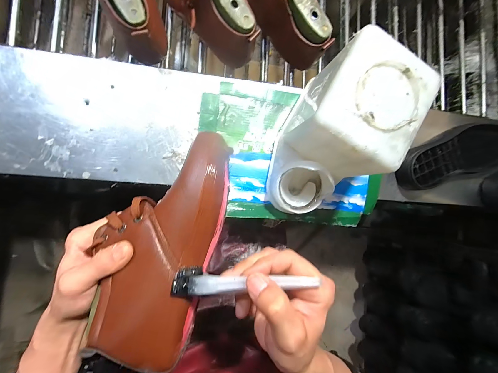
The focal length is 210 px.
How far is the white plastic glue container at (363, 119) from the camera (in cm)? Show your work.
Edge pixels: (390, 35), (279, 211)
True span ≈ 32.5 cm
Span in the image = √((390 − 279)² + (211 − 35)²) = 208 px
Distance = focal length × true span / span in the image = 210 × 32.5 / 208 = 32.8 cm
